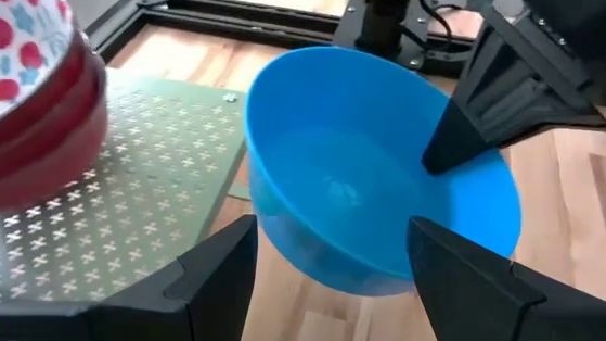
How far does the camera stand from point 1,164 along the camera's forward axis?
0.157 metres

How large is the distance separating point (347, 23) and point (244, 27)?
144 millimetres

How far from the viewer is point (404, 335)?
26.5 cm

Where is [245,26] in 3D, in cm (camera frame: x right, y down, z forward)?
(-8.0, -20.0, 49.1)

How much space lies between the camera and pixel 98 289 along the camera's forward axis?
186 millimetres

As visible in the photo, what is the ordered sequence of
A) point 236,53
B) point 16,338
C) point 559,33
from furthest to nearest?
point 236,53 > point 559,33 > point 16,338

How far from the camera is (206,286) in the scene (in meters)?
0.063

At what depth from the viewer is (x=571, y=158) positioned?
0.359 metres

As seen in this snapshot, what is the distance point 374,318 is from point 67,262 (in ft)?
0.698

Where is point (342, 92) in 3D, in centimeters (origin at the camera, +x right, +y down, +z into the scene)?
(1.9, -3.8, 17.4)

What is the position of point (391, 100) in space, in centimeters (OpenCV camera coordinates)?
(4.6, -3.6, 18.3)

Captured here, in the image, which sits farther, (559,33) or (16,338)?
(559,33)

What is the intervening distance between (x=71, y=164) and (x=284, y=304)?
182 millimetres

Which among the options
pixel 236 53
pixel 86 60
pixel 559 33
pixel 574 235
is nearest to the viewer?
pixel 559 33

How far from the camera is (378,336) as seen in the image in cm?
26.5

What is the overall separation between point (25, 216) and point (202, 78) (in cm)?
27.9

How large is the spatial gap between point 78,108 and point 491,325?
0.197m

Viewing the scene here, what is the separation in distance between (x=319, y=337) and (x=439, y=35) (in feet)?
1.378

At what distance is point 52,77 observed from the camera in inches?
6.34

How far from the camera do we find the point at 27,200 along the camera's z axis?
0.182 m

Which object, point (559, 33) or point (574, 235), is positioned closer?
point (559, 33)

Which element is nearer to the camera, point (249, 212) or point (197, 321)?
point (197, 321)

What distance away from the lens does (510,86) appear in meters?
0.136
